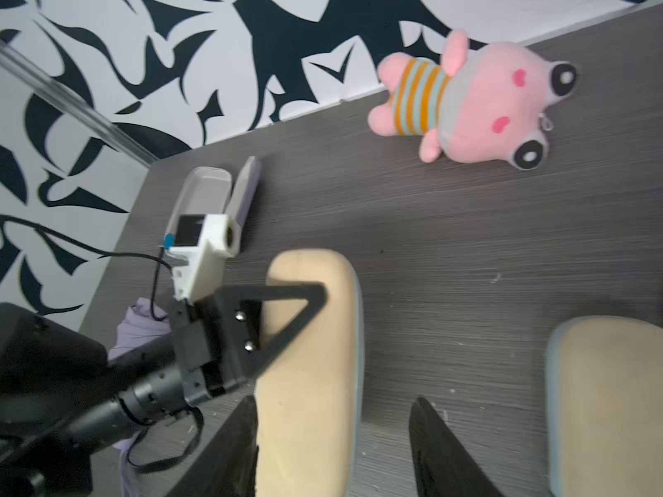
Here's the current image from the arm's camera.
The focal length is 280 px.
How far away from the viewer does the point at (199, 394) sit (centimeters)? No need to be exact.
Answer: 17 centimeters.
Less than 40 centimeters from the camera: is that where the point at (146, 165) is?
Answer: No.
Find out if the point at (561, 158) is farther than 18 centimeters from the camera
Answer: Yes.
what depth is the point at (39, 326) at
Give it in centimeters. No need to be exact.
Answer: 17 centimeters.
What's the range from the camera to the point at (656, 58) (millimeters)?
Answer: 285 millimeters.
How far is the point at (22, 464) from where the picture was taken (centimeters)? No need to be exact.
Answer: 18 centimeters.
